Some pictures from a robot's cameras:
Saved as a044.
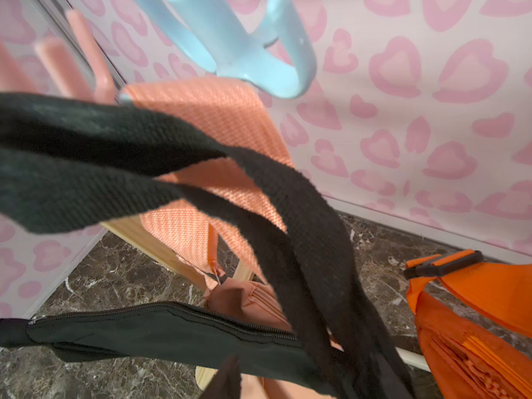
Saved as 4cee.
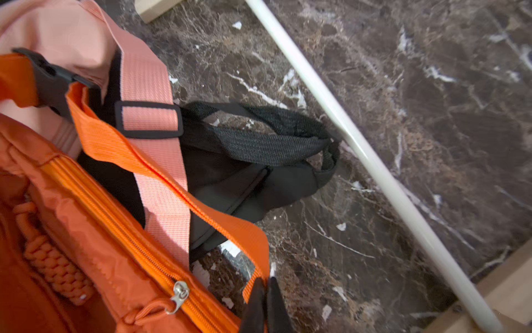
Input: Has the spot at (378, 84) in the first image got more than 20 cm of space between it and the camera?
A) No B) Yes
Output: B
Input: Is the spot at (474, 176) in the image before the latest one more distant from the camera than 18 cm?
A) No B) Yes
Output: B
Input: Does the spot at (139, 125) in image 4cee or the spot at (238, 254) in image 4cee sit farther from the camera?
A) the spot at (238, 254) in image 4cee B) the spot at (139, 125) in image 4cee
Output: A
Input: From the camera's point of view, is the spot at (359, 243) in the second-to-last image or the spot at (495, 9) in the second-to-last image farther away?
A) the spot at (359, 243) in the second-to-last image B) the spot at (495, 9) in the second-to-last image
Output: A
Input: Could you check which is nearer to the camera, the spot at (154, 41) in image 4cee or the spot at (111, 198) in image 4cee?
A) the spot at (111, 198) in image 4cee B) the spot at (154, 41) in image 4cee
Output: A
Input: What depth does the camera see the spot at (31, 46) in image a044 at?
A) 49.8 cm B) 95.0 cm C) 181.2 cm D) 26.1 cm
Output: A
